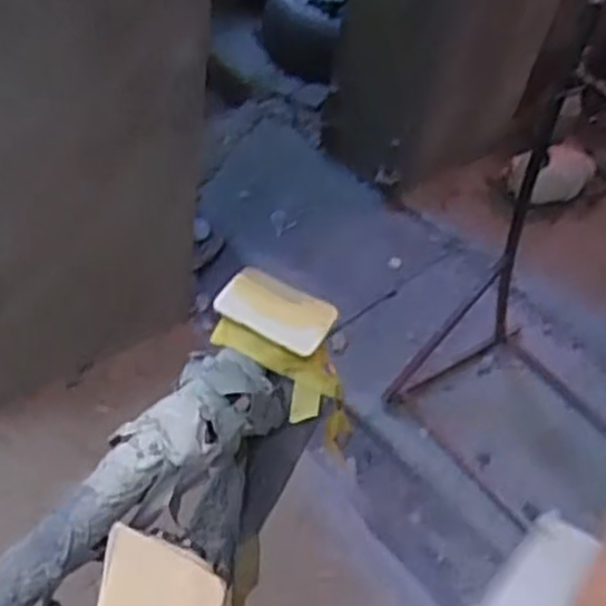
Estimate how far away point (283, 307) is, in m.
0.445
